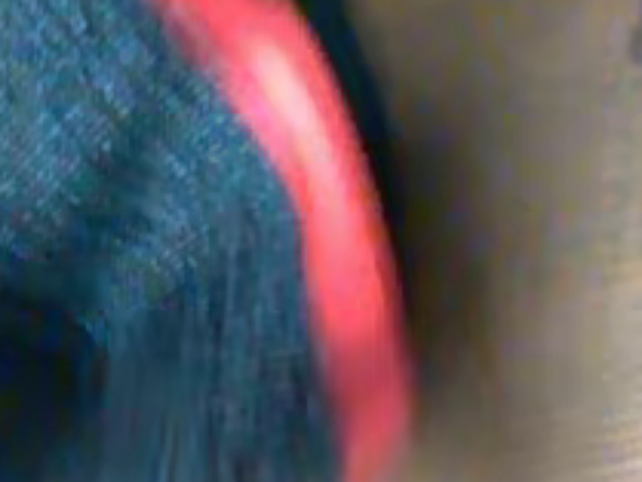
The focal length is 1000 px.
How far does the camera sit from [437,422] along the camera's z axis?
0.510 ft

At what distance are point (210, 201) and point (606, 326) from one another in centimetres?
6.3

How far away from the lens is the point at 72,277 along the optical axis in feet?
0.54

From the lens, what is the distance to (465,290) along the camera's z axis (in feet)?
0.51

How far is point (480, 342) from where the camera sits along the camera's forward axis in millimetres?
155

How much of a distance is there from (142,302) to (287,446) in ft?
0.11

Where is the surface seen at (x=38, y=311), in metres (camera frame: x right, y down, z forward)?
(-0.048, 0.012, 0.169)

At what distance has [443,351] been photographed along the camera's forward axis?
6.15 inches

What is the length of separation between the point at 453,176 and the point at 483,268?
0.050 feet

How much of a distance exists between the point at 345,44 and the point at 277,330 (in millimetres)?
49

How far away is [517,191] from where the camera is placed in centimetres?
15.5

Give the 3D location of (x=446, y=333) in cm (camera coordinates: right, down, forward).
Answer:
(2.0, 1.4, 15.6)

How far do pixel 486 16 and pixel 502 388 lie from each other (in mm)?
58

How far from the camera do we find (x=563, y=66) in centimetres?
15.5

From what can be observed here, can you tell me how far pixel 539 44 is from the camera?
0.512ft

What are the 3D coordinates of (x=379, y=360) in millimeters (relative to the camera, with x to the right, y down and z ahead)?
(9, 18, 149)

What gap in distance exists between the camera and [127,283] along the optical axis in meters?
0.16

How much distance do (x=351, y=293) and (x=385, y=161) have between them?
2.6 centimetres
